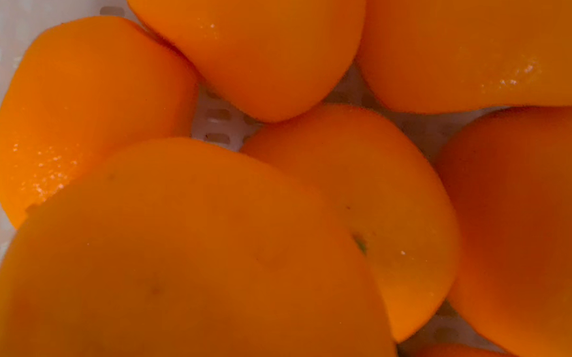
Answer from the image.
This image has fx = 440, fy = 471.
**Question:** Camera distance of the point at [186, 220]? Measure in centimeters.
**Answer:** 6.9

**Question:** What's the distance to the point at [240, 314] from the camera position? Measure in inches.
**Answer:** 2.6

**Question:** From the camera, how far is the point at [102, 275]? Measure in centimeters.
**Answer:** 6.4

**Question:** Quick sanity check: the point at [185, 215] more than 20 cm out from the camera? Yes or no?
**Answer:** No

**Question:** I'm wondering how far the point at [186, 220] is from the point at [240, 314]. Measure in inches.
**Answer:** 0.6

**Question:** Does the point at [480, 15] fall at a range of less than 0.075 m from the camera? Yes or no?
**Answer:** No

